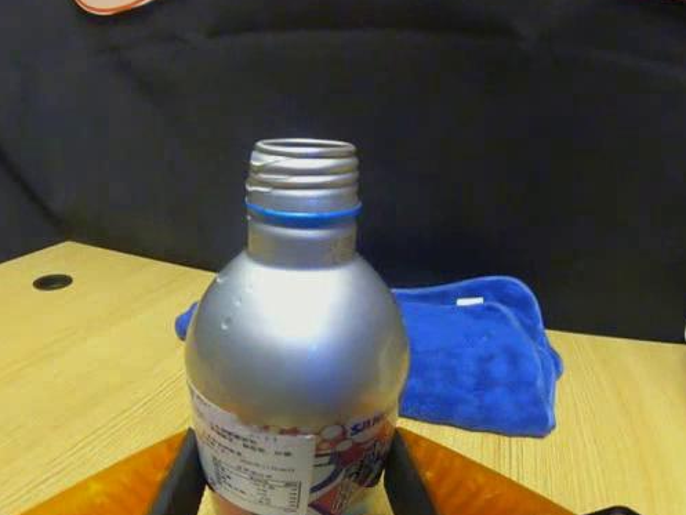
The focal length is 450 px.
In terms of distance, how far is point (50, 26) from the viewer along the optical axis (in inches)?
16.64

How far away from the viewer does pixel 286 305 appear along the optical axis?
86 mm

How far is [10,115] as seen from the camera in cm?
49.4

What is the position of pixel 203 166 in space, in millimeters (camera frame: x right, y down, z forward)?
(-149, -112, 453)

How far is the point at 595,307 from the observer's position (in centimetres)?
39.2

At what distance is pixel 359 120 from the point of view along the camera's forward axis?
0.374 m

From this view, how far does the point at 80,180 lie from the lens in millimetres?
507

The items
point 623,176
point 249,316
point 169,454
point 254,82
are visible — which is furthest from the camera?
point 254,82

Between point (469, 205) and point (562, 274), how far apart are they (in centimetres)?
11.9

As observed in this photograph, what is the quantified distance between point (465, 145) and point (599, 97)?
0.128 metres

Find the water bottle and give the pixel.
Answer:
(296,376)

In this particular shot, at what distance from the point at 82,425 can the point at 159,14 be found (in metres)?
0.446

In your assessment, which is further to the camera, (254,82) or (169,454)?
(254,82)

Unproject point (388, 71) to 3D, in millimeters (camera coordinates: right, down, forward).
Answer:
(42, -176, 341)

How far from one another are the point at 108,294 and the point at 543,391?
1.444 feet

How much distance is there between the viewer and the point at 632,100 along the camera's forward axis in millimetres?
281

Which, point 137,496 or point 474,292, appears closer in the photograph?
point 137,496

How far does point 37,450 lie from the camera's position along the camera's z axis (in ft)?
0.679
